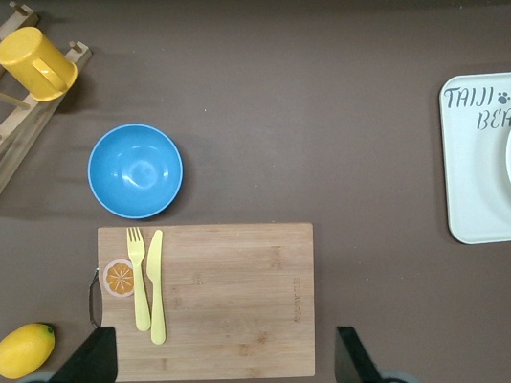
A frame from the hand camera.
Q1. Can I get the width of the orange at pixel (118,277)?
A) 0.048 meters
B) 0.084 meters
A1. A

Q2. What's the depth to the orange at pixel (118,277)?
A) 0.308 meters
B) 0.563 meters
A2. B

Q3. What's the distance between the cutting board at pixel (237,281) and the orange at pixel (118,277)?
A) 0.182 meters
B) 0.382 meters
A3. A

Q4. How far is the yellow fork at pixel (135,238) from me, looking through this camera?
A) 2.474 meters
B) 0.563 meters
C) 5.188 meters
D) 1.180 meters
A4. B

